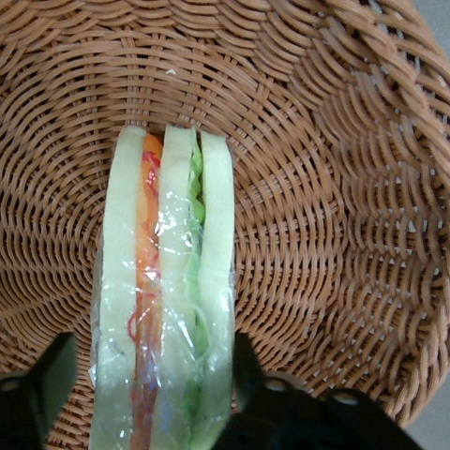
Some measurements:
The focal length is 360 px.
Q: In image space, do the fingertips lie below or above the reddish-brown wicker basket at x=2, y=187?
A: below
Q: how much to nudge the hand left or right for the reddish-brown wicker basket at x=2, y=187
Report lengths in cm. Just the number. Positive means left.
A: +8.5
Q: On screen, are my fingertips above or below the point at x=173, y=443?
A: above
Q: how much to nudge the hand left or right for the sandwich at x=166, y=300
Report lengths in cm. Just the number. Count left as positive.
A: -0.6
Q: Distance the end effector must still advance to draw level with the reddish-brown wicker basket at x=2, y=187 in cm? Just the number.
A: 4.5
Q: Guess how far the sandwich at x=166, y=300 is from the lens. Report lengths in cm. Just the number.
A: 12.6
